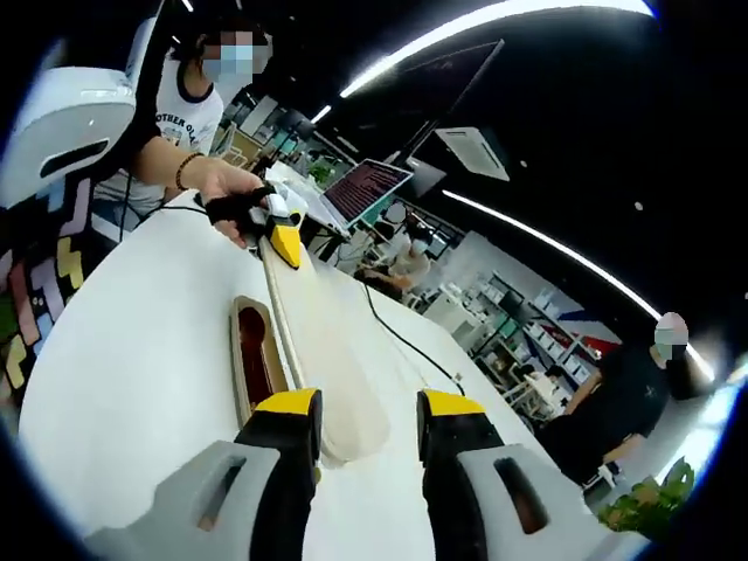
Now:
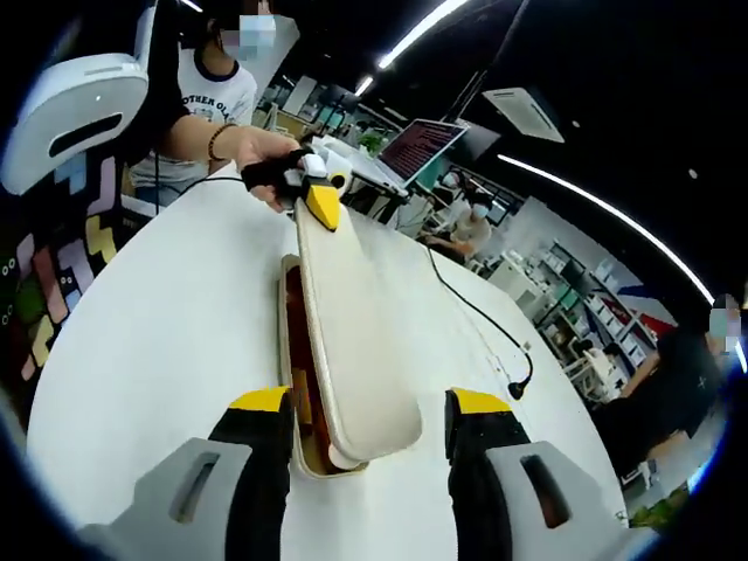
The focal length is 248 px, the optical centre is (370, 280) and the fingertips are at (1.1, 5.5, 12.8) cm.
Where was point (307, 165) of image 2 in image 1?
[272, 205]
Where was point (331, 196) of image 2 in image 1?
[294, 237]
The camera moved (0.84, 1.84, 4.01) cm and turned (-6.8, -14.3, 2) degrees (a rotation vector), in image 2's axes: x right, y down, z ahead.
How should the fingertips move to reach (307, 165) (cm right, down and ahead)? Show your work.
Match in image 1: (272, 205)
Lens distortion: too large to triangulate
Estimated depth ≈ 23.2 cm
Right of the camera ≈ -6.5 cm
Down from the camera ≈ -12.0 cm
From the fingertips = (right, down, depth) - fingertips = (-6.5, -12.0, 23.2) - (1.1, 5.5, 12.8) = (-7.6, -17.5, 10.4) cm
Between the fingers? no
